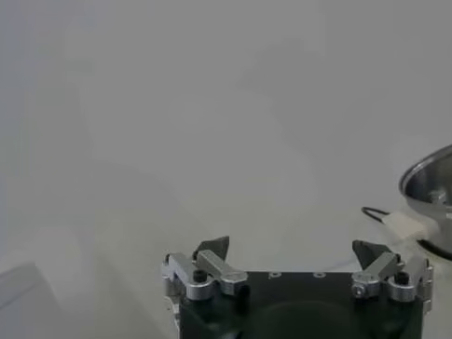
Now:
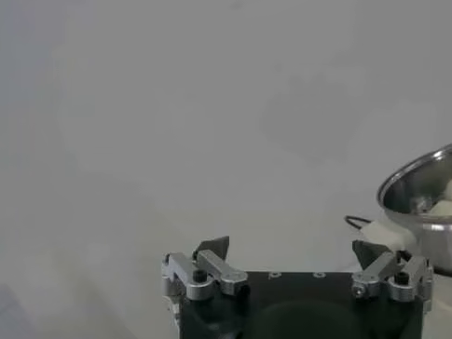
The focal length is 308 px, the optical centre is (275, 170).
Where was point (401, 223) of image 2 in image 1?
[424, 213]
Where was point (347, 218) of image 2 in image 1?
[364, 209]
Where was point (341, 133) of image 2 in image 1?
[362, 124]
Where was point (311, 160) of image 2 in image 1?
[331, 150]
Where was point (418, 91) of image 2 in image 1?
[442, 83]
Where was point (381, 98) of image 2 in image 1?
[403, 89]
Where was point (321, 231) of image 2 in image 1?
[338, 220]
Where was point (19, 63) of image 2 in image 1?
[50, 50]
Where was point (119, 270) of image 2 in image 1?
[142, 252]
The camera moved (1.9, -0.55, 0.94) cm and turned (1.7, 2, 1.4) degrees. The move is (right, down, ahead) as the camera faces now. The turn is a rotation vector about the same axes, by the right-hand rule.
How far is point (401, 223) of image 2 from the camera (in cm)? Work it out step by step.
Same point in image 1: (424, 213)
Lens distortion: small
Without the rotation = (424, 213) rotated by (-1.7, -2, -1.4) degrees = (413, 218)
Disparity in x = 413 - 401 = 12 px
Pixels from centre = 413 - 275 = 138 px
Depth = (focal length × move right - pixels from centre × move ahead) / disparity = (308 × 1.9 - 138 × 0.94) / 12 = (585.2 - 129.72) / 12 = 455.48 / 12 = 38.0 cm
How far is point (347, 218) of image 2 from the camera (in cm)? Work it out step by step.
Same point in image 1: (364, 209)
Lens distortion: small
Without the rotation = (364, 209) rotated by (-1.7, -2, -1.4) degrees = (354, 216)
Disparity in x = 354 - 347 = 7 px, too small to triangulate
Depth by eye ≈ 67.2 cm
